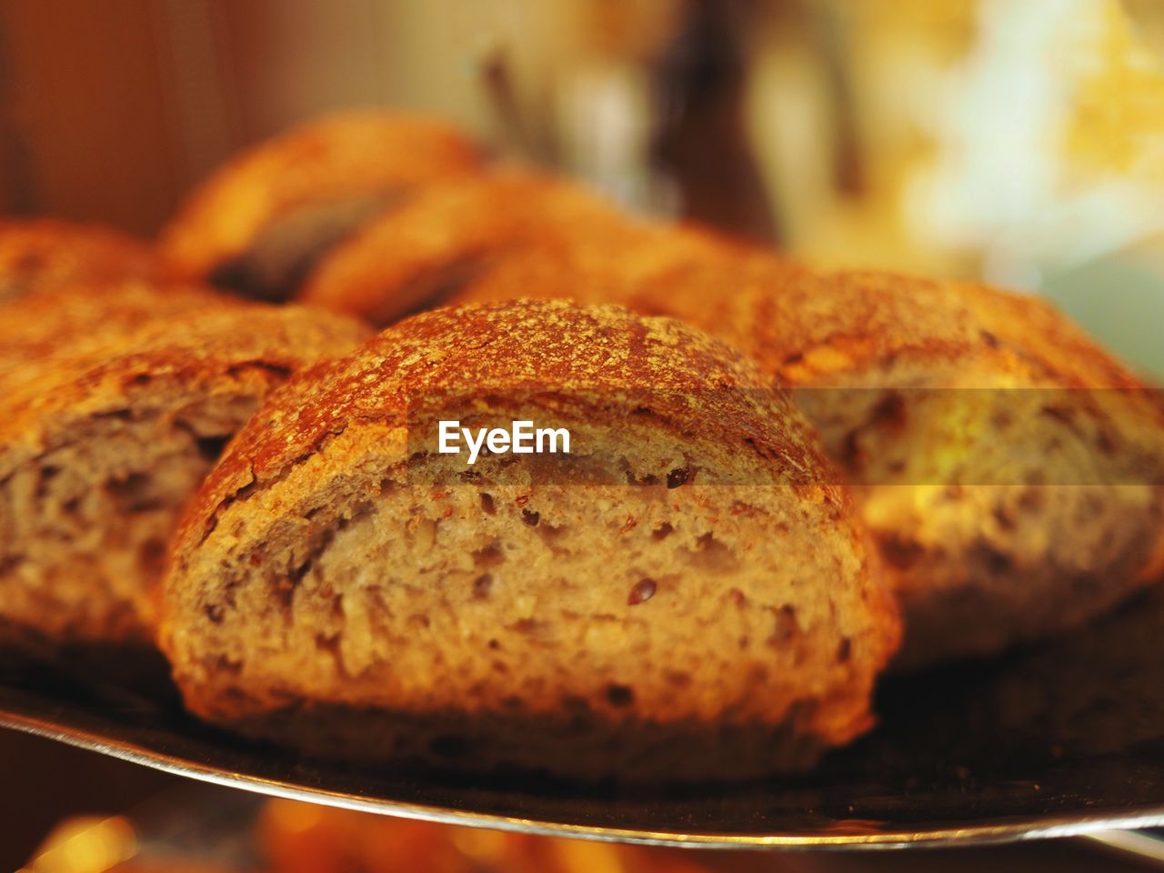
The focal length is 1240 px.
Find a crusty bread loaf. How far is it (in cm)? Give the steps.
Position in the image: (533, 557)
Endpoints: (178, 546), (877, 581)
Span in the image = √((877 - 178)² + (581 - 546)²) = 700 px
Actual span ≈ 9.5 cm
Depth = focal length × actual span / span in the image = 1240 × 9.5 / 700 = 16.8 cm
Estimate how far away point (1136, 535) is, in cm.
20.6
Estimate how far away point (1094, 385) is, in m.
0.193
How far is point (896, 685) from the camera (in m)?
0.203
